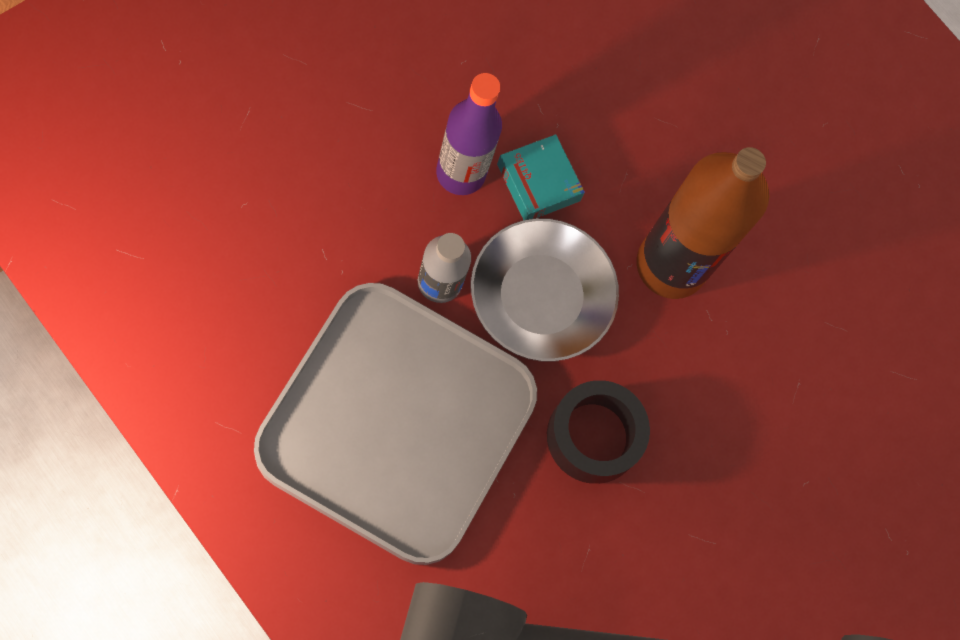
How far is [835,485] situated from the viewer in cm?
166.4

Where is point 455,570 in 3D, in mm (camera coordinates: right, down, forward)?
(-27, 275, 1581)

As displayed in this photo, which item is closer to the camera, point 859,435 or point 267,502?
point 267,502

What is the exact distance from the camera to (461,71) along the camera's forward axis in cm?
175.9

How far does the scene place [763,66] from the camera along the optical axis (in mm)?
1813

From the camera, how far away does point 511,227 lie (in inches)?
66.16

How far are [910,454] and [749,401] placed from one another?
200 mm

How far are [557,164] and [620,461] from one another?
365mm

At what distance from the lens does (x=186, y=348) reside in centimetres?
161.6

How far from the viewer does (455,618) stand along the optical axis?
1.203 metres

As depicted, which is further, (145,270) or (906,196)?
(906,196)

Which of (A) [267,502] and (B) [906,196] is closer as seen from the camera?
(A) [267,502]

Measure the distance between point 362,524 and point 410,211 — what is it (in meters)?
0.374

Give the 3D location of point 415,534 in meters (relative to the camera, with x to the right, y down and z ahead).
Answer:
(-0.071, 0.236, 1.584)

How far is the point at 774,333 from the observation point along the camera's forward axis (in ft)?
5.610

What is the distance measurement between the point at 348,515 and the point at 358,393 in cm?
13.8

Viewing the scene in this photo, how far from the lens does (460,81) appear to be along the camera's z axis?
5.757ft
